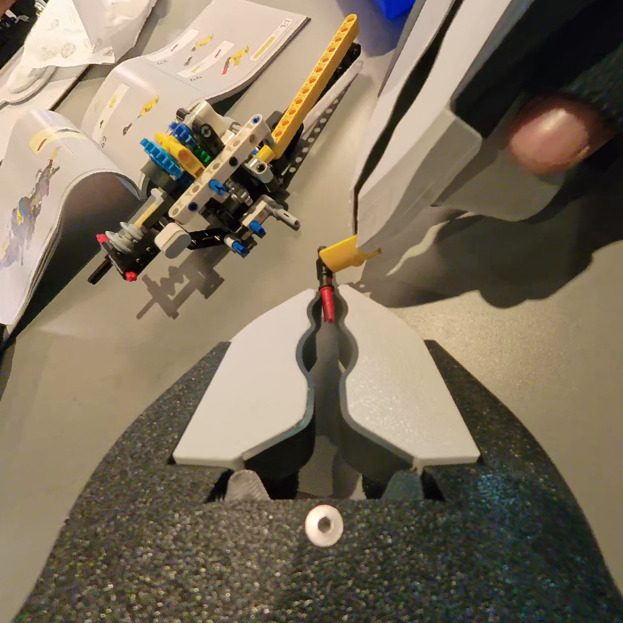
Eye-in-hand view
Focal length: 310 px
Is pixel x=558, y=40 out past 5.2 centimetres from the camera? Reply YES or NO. YES.
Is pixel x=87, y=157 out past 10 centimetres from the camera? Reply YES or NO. YES.
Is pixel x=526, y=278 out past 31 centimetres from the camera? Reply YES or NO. NO.
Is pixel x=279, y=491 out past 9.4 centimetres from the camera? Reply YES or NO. YES.
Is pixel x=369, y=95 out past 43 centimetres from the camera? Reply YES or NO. NO.
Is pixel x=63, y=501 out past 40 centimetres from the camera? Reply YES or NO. NO.
